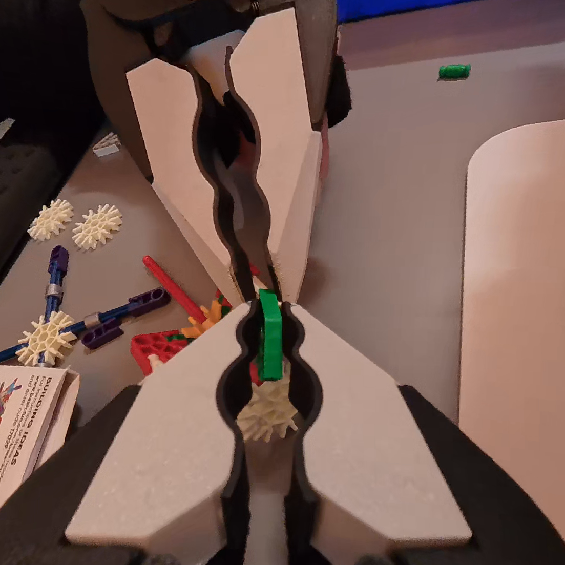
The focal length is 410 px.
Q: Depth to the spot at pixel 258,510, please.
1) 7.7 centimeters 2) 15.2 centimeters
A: 2
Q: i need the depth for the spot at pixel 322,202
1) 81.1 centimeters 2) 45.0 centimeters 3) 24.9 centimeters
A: 3
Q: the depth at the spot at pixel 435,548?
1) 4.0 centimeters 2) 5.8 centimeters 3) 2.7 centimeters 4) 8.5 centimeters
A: 2
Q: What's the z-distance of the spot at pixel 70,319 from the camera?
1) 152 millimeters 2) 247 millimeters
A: 2
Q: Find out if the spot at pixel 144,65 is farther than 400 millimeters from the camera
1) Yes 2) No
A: 2
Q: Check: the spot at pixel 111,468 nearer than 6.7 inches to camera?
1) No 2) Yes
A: 2
